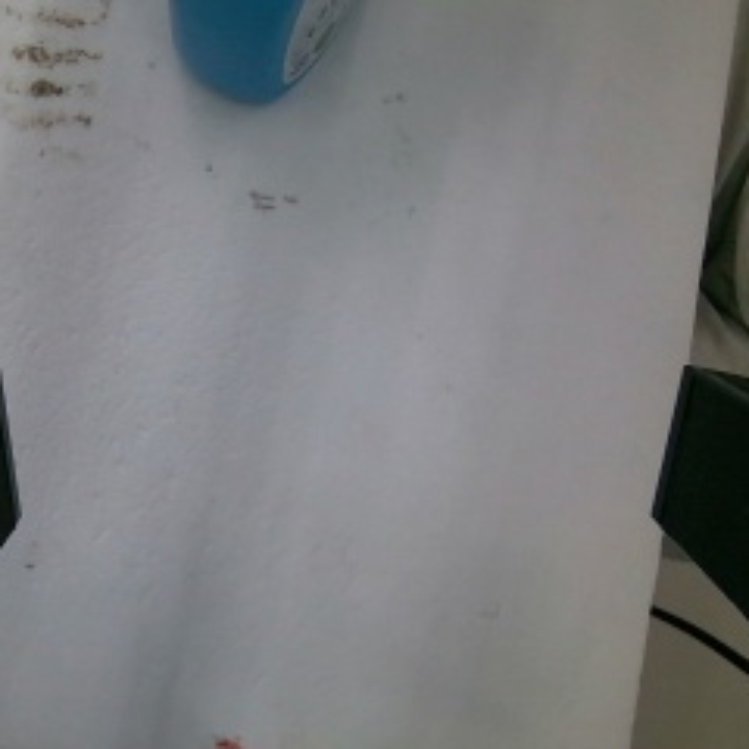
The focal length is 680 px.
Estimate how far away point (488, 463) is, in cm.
24.0
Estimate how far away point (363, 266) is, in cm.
23.4
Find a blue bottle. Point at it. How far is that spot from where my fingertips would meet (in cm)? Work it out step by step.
Where the fingertips would meet: pixel (332, 419), depth ≈ 11.4 cm
Blue bottle: pixel (248, 42), depth ≈ 18.7 cm
Ahead = object depth − fingertip depth = 18.7 − 11.4 = 7.3 cm
Right of the fingertips ≈ -1.7 cm
Down from the fingertips ≈ -10.0 cm
Distance = √(ahead² + right² + down²) = √(7.3² + (-1.7)² + (-10.0)²) = 12.5 cm
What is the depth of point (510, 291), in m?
0.24
